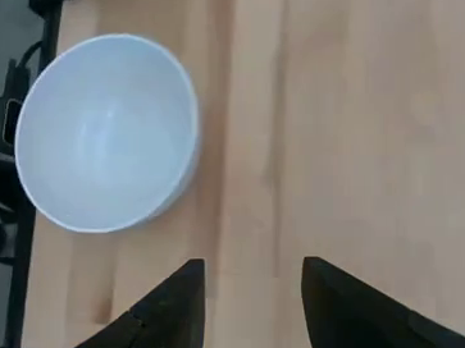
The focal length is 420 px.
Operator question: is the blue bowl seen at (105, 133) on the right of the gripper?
nope
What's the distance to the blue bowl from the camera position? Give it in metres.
0.363
